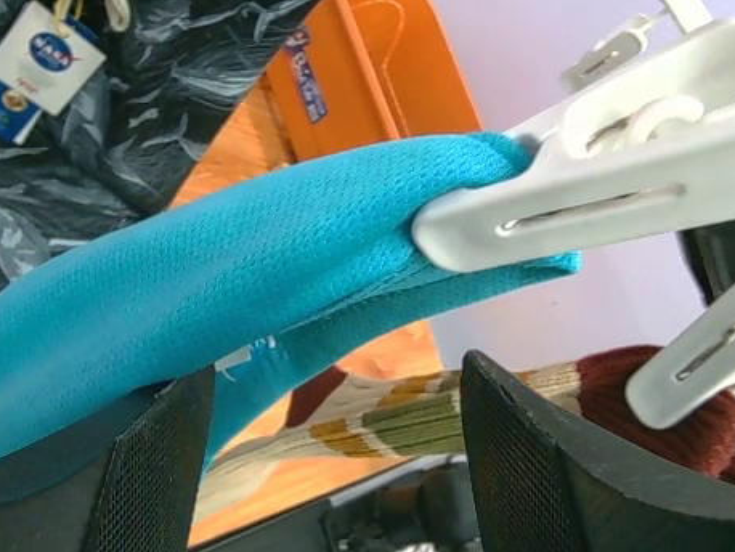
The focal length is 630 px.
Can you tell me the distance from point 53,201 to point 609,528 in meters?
0.47

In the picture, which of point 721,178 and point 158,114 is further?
point 158,114

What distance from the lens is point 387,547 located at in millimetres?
657

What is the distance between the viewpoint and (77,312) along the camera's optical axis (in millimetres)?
114

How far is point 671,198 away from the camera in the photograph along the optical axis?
0.324 ft

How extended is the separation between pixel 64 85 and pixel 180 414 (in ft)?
1.35

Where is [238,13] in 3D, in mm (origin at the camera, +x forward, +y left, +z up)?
(386, 80, 162)

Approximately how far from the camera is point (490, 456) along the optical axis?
124 millimetres

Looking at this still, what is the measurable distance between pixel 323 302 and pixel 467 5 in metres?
0.94

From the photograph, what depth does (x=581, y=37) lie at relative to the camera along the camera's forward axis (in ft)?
2.84

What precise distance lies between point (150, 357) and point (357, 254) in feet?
0.14

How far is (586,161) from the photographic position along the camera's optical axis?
0.10m

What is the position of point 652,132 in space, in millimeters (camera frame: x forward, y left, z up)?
(112, -50, 25)

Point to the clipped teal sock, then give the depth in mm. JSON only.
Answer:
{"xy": [219, 267], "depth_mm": 109}

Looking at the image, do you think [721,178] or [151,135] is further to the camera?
[151,135]

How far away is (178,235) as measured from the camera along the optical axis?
113 millimetres

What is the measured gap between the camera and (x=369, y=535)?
0.65 meters

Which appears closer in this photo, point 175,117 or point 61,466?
point 61,466
